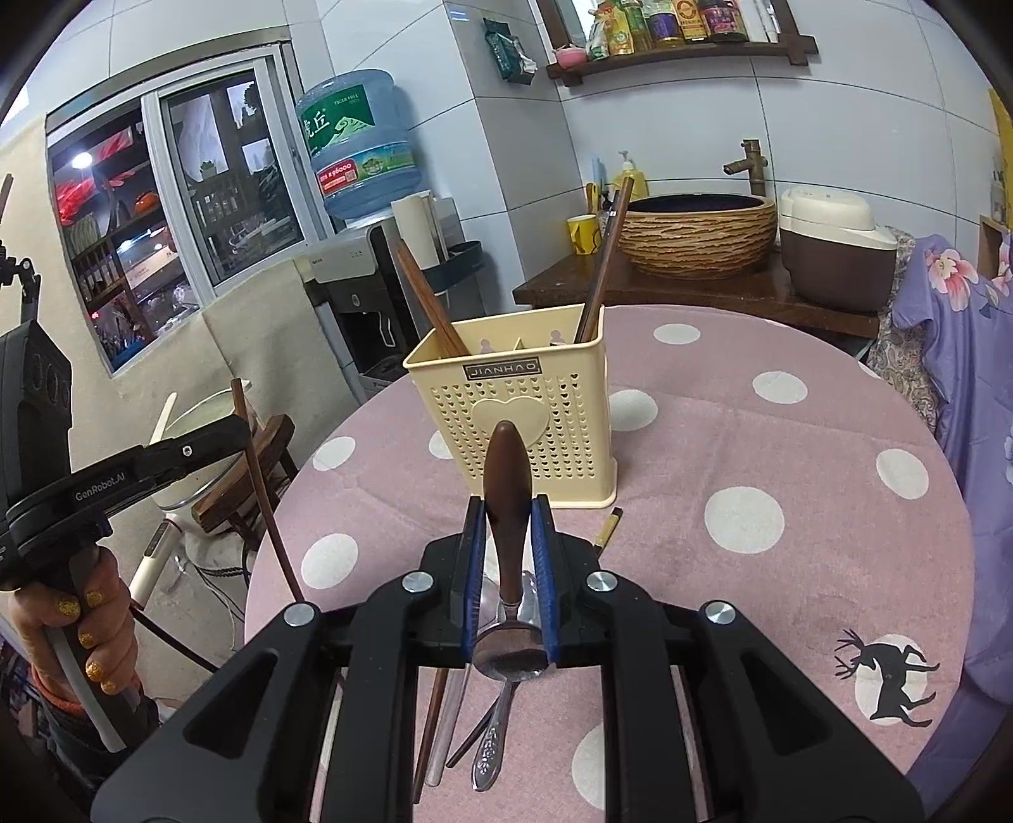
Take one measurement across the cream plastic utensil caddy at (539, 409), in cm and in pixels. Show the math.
Real size ≈ 13.2 cm
Edges: (432, 418), (608, 404)
Apparent size = √((608 − 432)² + (418 − 404)²) = 177 px
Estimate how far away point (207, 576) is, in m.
0.54
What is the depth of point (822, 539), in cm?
21.5
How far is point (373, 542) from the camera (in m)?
0.34
